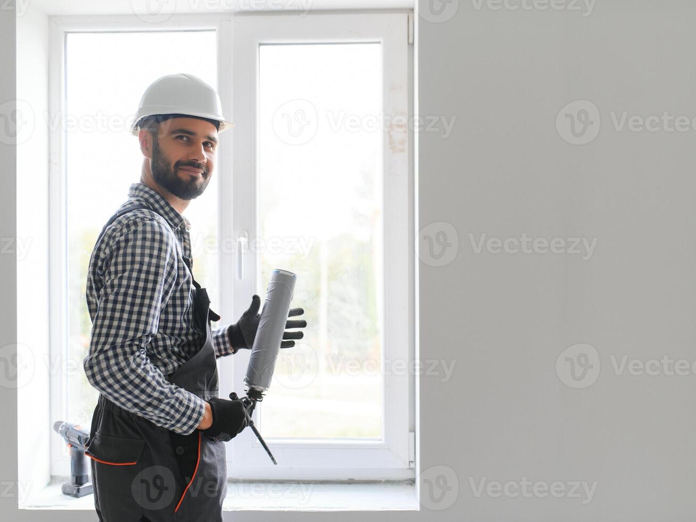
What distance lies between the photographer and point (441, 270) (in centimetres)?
155

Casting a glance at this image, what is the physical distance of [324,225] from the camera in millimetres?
1810

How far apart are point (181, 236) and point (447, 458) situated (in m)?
0.96

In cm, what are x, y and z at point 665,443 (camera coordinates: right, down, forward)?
(89, 52, 156)

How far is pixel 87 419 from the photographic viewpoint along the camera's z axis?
5.93 ft

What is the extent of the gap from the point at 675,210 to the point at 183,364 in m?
1.40

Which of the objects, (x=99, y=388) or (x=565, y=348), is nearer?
(x=99, y=388)

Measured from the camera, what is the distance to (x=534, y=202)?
1557mm

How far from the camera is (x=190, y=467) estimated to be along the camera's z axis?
1.16 metres

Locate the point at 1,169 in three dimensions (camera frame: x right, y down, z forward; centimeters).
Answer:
(-103, -27, 159)

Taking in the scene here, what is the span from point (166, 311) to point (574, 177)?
45.7 inches

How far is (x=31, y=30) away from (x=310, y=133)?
3.06 feet

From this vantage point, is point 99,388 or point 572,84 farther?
point 572,84

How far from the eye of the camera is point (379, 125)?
180cm

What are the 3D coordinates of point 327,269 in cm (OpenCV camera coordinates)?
(-7, 3, 180)

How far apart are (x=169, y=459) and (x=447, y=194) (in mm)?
993

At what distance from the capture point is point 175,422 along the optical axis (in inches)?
42.5

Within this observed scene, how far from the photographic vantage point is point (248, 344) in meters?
1.44

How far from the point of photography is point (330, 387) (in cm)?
181

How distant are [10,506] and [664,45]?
2.31 m
